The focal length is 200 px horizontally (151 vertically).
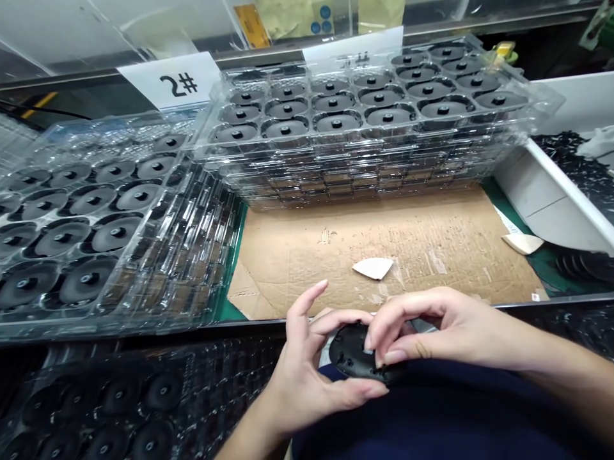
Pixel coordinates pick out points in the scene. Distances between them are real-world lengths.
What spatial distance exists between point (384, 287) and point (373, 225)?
15.0 cm

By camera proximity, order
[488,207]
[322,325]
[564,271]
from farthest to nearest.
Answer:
[488,207], [564,271], [322,325]

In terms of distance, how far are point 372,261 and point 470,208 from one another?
0.799ft

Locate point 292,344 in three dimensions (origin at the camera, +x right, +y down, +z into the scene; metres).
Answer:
(-0.010, 0.119, 0.160)

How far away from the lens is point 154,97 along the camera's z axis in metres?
0.565

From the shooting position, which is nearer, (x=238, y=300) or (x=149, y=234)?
(x=149, y=234)

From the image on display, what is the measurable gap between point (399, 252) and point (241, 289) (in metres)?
0.286

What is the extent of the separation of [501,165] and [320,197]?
35.8 centimetres

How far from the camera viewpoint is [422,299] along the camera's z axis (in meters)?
0.131

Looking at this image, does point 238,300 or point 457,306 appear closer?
point 457,306

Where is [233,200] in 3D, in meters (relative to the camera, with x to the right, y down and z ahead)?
(-0.145, -0.081, 0.439)

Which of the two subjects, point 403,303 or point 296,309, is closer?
point 403,303

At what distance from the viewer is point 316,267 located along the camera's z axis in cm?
35.5

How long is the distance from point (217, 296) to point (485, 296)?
430 millimetres

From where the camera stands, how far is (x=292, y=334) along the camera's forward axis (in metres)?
0.163

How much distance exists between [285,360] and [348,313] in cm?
6.6

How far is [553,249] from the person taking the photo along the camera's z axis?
0.251 meters

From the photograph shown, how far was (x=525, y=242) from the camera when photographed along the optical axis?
27.1cm

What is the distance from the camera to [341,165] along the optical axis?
302mm

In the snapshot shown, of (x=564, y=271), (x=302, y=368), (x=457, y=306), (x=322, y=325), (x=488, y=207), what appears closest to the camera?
(x=457, y=306)

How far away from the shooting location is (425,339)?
12.7 centimetres

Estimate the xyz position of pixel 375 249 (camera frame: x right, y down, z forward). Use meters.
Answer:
(0.125, 0.047, 0.342)

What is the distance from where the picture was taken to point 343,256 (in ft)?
1.159
